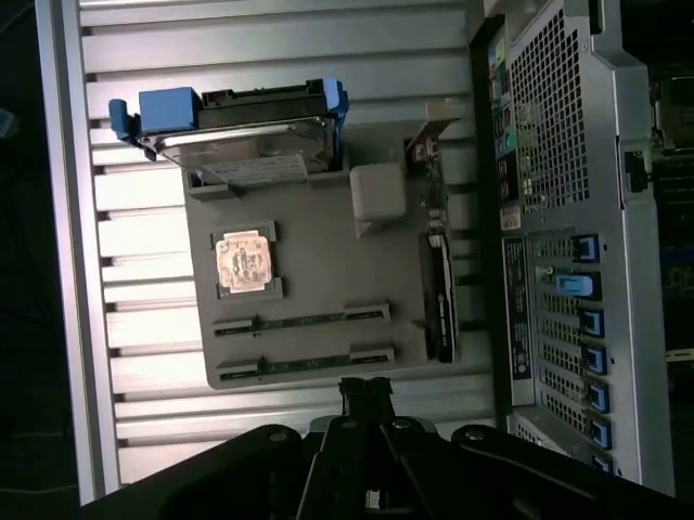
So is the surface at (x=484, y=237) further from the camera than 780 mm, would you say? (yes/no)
no

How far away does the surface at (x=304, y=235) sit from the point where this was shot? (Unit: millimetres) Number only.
357

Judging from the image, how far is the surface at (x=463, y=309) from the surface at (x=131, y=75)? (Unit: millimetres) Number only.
351

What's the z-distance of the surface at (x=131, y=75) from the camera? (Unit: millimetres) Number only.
364

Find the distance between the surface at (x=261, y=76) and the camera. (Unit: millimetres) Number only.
364

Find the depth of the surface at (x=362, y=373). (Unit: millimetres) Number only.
368

